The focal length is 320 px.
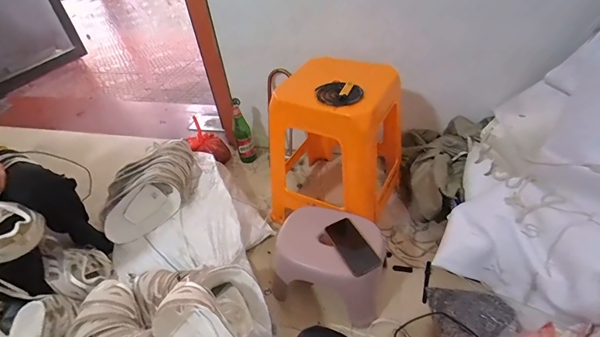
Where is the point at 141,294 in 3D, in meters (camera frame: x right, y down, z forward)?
(-0.407, 0.322, 0.831)

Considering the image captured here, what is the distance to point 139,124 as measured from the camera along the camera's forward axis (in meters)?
1.865

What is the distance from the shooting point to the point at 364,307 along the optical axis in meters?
0.904

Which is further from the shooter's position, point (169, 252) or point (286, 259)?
point (169, 252)

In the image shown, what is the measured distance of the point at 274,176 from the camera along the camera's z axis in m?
1.074

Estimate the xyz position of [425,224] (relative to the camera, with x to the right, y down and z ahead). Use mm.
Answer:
(431, 192, 1116)

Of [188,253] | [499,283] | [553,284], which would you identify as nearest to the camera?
[553,284]

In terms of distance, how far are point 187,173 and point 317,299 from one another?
63.7 centimetres

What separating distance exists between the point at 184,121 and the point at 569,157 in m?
1.665

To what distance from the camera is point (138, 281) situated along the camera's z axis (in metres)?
0.844

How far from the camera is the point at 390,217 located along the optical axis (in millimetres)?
1093

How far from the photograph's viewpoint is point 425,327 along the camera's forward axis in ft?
2.844

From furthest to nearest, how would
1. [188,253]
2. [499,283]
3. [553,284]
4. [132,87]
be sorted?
[132,87] > [188,253] > [499,283] > [553,284]

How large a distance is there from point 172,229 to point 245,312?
0.432 meters

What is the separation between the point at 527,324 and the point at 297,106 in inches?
31.21

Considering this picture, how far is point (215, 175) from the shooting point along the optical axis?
46.77 inches

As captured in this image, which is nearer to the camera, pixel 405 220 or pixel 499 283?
pixel 499 283

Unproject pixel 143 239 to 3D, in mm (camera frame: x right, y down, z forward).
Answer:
(-505, 227, 1044)

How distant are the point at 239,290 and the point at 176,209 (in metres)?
0.485

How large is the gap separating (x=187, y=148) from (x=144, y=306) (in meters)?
0.576

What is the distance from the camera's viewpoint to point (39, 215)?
2.649ft

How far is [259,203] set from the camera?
1.237 meters

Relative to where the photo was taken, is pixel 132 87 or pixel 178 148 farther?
pixel 132 87
